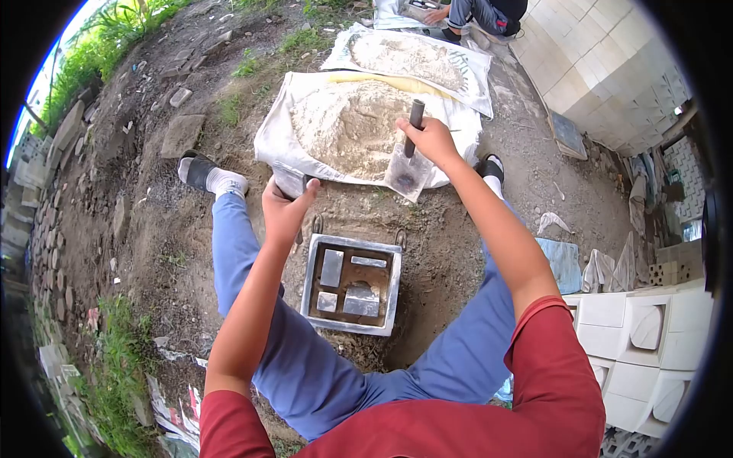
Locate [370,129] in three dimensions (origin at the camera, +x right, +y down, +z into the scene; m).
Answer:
(0.032, -0.386, 0.787)

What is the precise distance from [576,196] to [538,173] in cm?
33.5

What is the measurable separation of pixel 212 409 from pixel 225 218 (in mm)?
454

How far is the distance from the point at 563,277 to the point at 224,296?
4.091 feet

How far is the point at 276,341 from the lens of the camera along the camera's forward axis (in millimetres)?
370

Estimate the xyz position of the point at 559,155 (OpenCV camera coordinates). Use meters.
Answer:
(1.100, -0.451, 0.897)

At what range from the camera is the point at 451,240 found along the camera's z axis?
0.782 metres

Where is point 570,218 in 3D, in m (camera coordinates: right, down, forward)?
(1.060, -0.096, 0.834)

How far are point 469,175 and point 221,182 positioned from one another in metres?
0.658

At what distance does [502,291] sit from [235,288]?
1.653 feet

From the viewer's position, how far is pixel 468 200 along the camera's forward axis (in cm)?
36.8

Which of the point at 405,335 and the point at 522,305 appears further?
the point at 405,335

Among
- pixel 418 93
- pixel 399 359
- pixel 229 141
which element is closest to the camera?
pixel 399 359

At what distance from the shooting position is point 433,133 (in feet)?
1.287

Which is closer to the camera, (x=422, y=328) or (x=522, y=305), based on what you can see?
(x=522, y=305)

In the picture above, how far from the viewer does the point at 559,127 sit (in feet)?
2.816

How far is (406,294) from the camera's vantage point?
0.723 meters

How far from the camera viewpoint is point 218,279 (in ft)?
1.317

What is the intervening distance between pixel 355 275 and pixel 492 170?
635 millimetres

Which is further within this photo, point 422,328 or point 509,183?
point 509,183

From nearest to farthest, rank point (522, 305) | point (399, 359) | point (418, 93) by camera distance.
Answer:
1. point (522, 305)
2. point (399, 359)
3. point (418, 93)

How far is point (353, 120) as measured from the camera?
755 millimetres

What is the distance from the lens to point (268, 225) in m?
0.363
